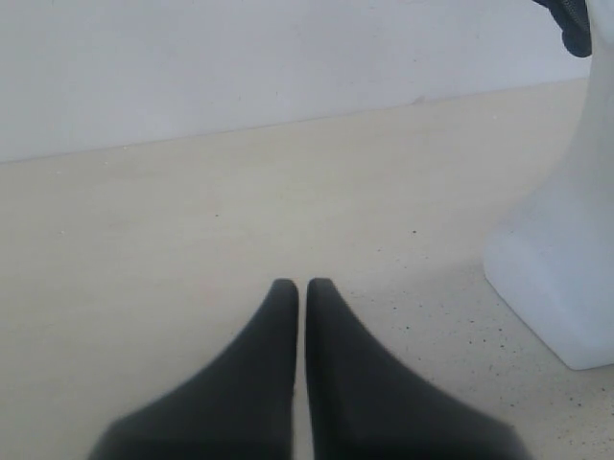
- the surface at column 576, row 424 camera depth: 28.7 cm.
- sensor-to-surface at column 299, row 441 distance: 29.0 cm.
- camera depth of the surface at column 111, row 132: 65.1 cm.
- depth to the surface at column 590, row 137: 29.7 cm.
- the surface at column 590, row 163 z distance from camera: 29.9 cm.
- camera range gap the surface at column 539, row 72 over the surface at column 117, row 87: 13.6 cm.
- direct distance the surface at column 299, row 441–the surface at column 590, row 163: 25.0 cm.
